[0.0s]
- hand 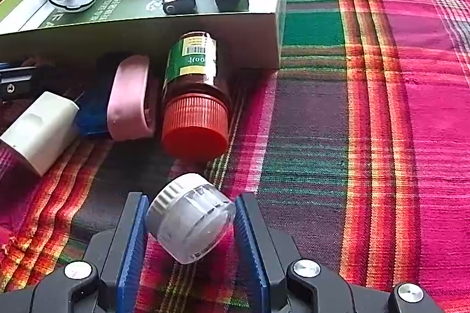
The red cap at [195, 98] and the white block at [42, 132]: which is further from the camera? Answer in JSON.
{"result": "white block"}
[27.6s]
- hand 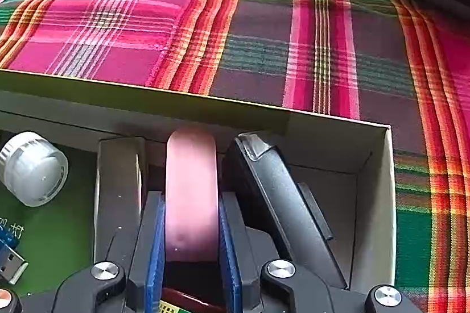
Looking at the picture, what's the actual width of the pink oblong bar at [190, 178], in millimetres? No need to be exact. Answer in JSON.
{"result_mm": 18}
